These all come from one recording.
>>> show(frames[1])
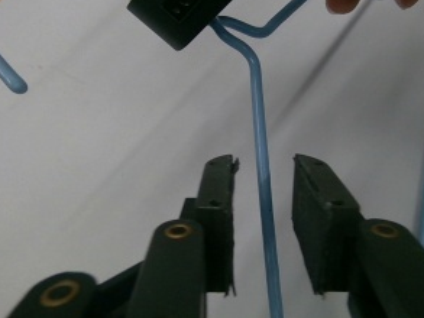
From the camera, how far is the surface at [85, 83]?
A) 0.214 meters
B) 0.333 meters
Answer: A)
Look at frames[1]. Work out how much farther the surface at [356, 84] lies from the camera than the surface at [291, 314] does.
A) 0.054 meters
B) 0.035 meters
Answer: B)
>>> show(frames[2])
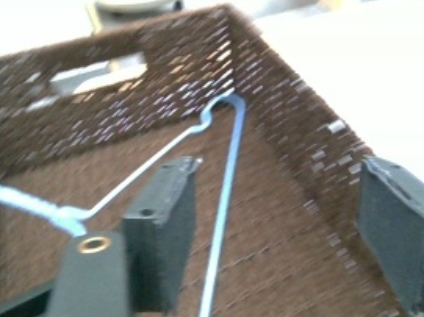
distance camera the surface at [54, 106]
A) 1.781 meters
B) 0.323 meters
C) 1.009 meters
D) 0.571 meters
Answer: B)
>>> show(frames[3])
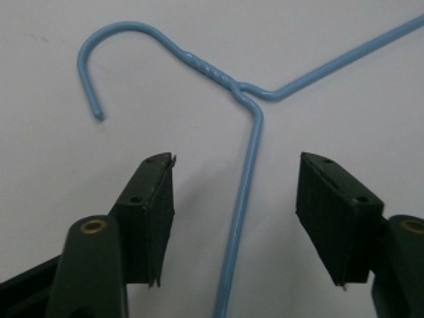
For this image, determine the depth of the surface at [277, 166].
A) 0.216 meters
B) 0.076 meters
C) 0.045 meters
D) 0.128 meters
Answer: D)
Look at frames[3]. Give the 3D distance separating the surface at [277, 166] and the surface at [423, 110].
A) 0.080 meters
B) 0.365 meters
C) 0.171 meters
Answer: A)
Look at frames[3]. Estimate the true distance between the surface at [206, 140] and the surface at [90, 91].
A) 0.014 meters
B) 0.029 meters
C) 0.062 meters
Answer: C)
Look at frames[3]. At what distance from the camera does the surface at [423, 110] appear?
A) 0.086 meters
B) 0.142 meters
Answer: B)
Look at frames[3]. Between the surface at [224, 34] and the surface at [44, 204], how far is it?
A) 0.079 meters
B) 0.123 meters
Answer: B)
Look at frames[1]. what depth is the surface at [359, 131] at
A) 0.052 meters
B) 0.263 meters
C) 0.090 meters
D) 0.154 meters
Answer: D)
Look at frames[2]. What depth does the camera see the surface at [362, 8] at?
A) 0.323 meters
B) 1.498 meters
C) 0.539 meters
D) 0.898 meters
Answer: C)
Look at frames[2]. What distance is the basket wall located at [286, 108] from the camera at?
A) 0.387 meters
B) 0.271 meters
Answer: B)
